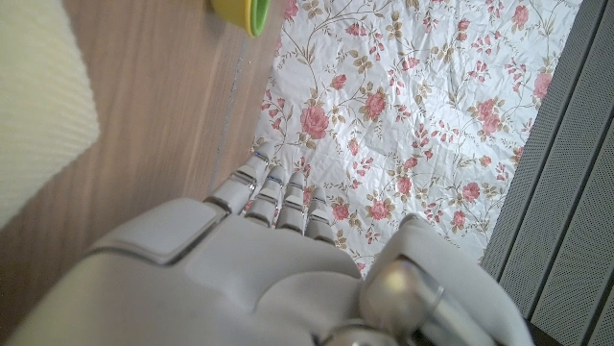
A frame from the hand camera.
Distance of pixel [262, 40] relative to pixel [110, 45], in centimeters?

About 32.3 cm, straight-line.

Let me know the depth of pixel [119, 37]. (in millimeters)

Roughly 107 mm.

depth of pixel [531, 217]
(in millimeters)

Its depth is about 1210 mm.

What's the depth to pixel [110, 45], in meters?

Looks like 0.103 m.

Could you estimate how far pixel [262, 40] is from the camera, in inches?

Its depth is about 14.9 in.

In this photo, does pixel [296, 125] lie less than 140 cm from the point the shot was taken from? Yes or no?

Yes.

